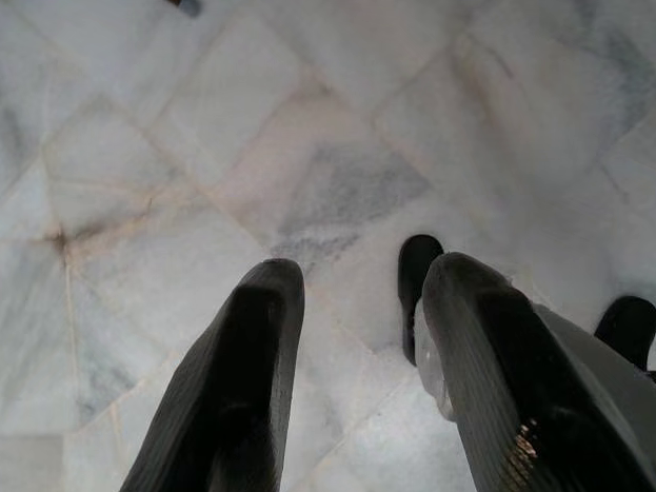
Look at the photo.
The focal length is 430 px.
**Question:** Pixel (647, 288): less than 300 mm from camera? Return a boolean.
**Answer:** false

**Question:** Range to pixel (276, 65) (millimeters)? Tell me briefly.
**Answer:** 665 mm from the camera.

**Question:** Work out how far pixel (385, 109) is from the camera's viewpoint. [millimeters] Tell me briefly.
**Answer:** Its depth is about 653 mm.

**Question:** From where this photo was taken, how far away is pixel (165, 322) (millimeters)? Tell me briefly.
**Answer:** Around 688 mm.

**Question:** Distance, pixel (419, 203) to pixel (11, 322) (millimeters)? Tell me briefly.
**Answer:** roughly 695 mm

**Question:** Distance of pixel (392, 446) from the lens (millimeters)? Tell me briefly.
**Answer:** The depth is 659 mm.

